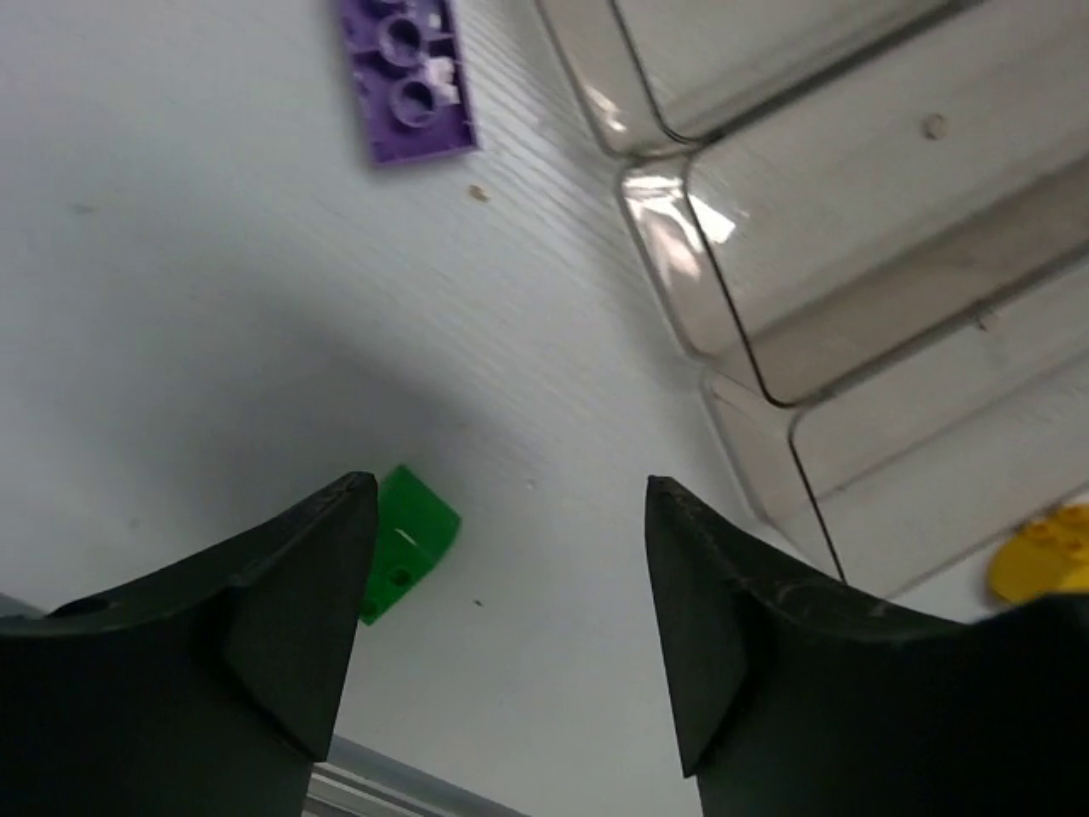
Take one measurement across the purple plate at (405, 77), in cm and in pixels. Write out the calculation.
True size: about 3.2 cm
Edges: (353, 85), (463, 64)
Size in pixels = sqrt((463 - 353)^2 + (85 - 64)^2) = 112 px
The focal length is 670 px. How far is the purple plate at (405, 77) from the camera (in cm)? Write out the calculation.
Distance = focal length * true size / size in pixels = 670 * 3.2 / 112 = 19.1 cm
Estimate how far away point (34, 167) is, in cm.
19.8
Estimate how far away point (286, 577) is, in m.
0.097
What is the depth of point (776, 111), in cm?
22.6
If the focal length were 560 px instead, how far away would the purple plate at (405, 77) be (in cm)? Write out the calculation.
Distance = focal length * true size / size in pixels = 560 * 3.2 / 112 = 16.0 cm
